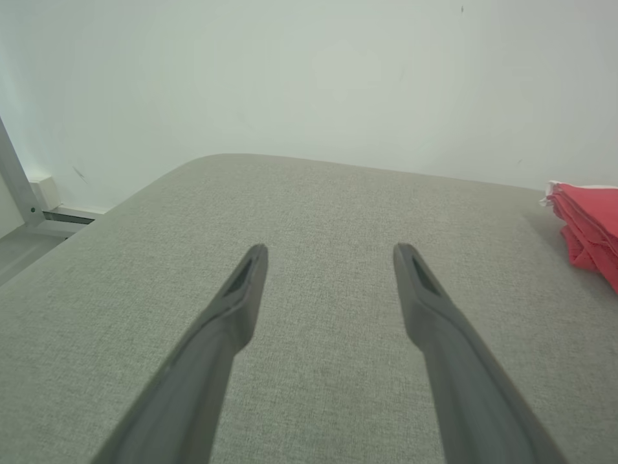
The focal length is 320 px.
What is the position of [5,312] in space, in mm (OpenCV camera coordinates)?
(-243, 64, 249)

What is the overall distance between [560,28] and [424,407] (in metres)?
0.657

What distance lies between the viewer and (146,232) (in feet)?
1.090

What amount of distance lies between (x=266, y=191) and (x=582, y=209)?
0.340 meters

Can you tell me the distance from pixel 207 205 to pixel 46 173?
0.765m

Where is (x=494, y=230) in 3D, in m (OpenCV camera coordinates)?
(0.205, -0.002, 0.330)

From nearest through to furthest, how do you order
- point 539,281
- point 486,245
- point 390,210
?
point 539,281 → point 486,245 → point 390,210

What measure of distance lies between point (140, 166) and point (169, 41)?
300mm

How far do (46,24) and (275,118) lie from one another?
0.516m

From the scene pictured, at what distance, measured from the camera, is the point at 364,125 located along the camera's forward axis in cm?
64.1

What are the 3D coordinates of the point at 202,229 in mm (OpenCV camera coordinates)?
(-110, -3, 332)

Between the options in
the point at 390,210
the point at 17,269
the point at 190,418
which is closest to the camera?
the point at 190,418

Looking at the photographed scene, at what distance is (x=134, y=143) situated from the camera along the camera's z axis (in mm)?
762

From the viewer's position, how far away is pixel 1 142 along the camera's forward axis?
69.9 cm

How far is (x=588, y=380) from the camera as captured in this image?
0.193m

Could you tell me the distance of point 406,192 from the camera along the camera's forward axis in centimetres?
41.2

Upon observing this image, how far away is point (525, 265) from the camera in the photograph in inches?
11.05

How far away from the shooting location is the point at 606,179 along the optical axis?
590 millimetres

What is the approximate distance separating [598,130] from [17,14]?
120.4cm

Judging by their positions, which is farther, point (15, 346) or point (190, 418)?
point (15, 346)

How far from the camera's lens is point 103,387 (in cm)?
20.0

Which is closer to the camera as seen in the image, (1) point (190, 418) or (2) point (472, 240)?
(1) point (190, 418)

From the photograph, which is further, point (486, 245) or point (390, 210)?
point (390, 210)
